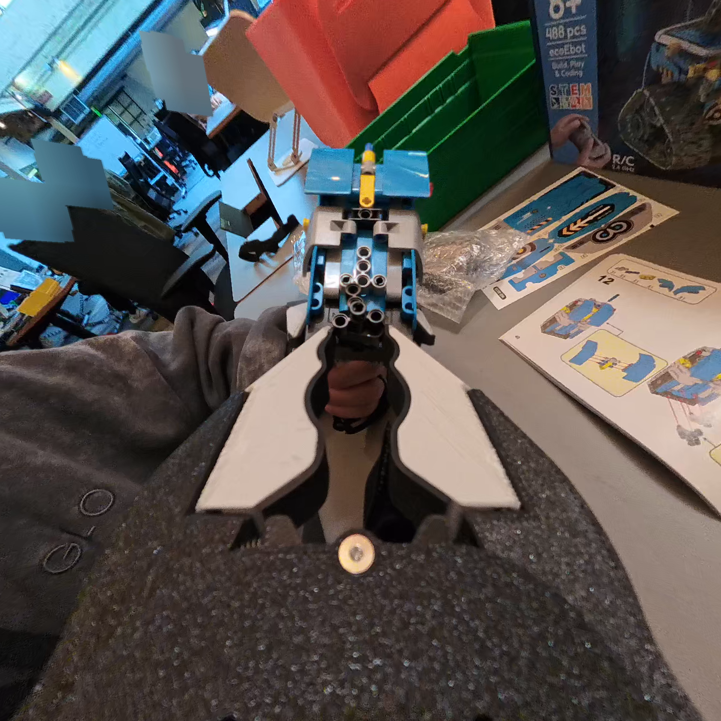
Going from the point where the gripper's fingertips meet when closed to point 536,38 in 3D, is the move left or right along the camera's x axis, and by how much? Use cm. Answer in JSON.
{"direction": "right", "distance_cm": 17.1}

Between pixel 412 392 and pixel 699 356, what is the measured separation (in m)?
0.236

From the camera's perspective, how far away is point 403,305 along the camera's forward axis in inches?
5.96

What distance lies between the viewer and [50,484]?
260mm

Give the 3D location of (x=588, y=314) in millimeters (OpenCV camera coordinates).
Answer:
(198, -40, 262)

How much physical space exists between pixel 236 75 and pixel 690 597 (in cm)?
125.3

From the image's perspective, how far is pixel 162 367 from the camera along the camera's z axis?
0.396 meters

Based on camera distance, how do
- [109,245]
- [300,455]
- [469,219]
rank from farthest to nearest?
1. [109,245]
2. [469,219]
3. [300,455]

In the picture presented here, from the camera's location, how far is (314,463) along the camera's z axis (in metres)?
0.072

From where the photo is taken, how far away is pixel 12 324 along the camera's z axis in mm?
2520

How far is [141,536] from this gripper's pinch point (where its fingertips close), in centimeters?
11.4

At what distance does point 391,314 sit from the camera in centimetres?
15.9

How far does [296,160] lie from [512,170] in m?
0.711

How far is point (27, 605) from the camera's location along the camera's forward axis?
0.698 ft

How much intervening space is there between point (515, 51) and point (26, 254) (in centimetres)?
123.8

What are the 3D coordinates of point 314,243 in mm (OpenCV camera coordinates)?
(-24, -61, 157)

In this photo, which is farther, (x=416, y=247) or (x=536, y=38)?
(x=536, y=38)

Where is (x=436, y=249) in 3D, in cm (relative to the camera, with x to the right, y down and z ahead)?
(8.6, -12.5, 34.1)

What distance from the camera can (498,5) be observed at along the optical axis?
2.294 feet

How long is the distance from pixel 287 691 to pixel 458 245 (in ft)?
1.170

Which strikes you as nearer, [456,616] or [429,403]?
[456,616]

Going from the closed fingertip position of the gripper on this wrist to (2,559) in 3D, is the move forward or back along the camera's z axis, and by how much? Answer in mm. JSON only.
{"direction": "forward", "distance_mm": 68}

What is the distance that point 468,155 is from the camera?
1.212 feet

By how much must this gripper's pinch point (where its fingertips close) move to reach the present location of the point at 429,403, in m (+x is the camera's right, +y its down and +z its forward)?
(0.021, 0.028, -0.063)

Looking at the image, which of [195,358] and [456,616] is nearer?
[456,616]

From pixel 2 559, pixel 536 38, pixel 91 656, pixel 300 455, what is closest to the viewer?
pixel 91 656

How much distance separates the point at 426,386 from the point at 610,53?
359mm
